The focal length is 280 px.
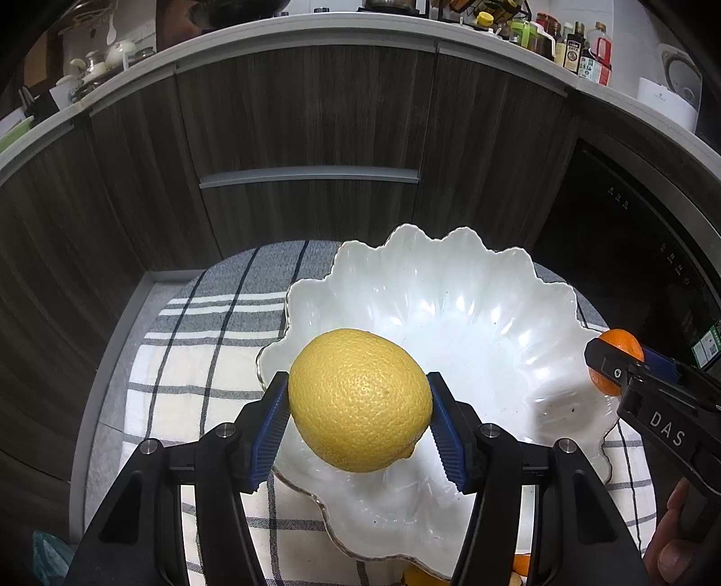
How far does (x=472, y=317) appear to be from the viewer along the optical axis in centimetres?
26.1

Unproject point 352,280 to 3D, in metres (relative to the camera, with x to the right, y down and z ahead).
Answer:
(-0.005, -0.023, 0.237)

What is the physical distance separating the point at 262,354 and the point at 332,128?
571mm

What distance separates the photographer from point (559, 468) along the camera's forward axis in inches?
1.94

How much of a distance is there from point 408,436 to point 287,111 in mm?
653

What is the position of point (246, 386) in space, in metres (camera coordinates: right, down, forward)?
(-0.097, 0.069, 0.221)

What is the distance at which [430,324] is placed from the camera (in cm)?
26.0

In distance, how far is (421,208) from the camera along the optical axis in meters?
0.70

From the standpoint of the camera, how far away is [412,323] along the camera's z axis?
0.849 ft

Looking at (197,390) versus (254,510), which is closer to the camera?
(254,510)

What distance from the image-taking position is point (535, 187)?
2.007 ft

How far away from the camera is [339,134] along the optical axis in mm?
547

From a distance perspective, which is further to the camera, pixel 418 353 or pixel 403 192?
pixel 403 192

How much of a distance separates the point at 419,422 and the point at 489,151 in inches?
27.64

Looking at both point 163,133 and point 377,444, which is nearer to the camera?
point 377,444

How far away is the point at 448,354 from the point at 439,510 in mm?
137

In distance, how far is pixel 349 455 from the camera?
0.08 metres
